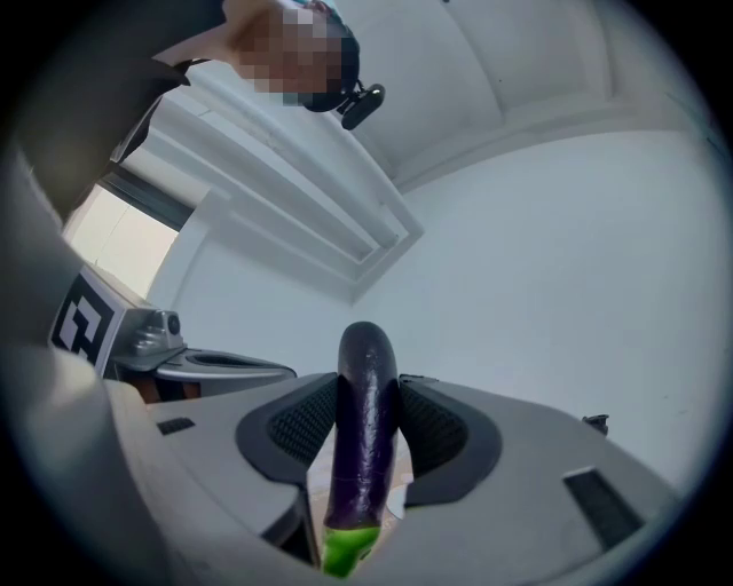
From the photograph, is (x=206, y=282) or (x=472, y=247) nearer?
(x=206, y=282)

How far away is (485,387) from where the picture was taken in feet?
1.643

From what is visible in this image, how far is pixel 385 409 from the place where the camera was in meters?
0.094

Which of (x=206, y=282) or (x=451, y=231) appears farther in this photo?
(x=451, y=231)

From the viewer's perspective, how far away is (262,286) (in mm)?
740

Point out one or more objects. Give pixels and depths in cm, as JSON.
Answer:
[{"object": "eggplant", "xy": [364, 425], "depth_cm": 8.6}]

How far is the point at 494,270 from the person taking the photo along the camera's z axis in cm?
60.5

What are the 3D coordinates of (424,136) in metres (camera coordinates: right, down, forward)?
(0.516, -1.414, 1.214)

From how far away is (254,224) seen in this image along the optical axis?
73.4 cm

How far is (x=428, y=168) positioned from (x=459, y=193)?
0.437 meters

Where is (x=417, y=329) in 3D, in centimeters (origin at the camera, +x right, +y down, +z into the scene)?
(22.6, 17.0, 75.8)

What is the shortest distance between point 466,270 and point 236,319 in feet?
3.330

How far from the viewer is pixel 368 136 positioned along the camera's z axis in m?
1.295

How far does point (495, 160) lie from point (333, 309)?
130.6 cm

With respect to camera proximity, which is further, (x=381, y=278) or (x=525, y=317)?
(x=381, y=278)

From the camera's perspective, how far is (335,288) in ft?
3.394

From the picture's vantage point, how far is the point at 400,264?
948 millimetres

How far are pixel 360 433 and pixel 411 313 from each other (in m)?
0.754
